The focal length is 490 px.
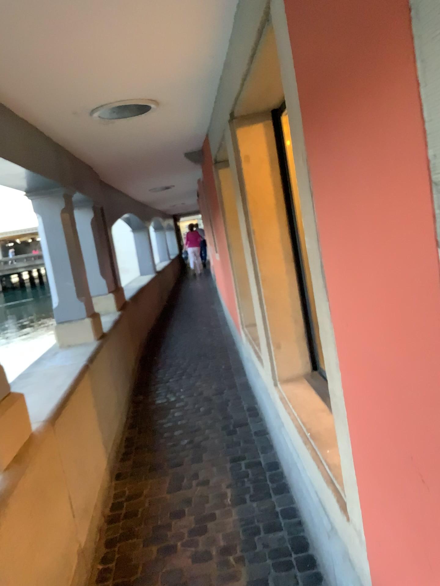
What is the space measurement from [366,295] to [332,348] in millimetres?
364

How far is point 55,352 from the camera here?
3.34 metres

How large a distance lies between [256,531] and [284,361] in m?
0.81

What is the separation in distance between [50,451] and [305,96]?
64.2 inches

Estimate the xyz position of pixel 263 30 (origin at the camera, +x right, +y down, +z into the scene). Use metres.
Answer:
(0.13, -0.74, 1.41)

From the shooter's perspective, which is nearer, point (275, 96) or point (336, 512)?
point (336, 512)

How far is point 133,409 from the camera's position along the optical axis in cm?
406

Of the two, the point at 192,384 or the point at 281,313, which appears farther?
the point at 192,384

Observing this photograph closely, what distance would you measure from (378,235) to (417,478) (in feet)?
1.28

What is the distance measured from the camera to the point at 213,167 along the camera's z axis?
13.3ft

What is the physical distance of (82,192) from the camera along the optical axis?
3986 millimetres

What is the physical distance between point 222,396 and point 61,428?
2.07 meters

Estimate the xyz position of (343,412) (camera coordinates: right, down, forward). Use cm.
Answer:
(31, 31, 120)

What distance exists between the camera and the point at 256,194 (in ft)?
8.03

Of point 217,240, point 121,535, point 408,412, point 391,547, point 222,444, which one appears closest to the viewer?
point 408,412

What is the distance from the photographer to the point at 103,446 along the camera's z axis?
289 cm

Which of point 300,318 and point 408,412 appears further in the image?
point 300,318

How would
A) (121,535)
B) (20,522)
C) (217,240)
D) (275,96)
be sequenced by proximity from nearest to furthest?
(20,522), (275,96), (121,535), (217,240)

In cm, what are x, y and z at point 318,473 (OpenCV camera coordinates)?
(36, 67, 175)

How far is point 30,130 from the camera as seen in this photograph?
2.54 metres

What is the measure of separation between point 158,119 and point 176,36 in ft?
4.05

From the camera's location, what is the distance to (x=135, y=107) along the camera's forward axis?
2639 mm

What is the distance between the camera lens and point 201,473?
282 centimetres
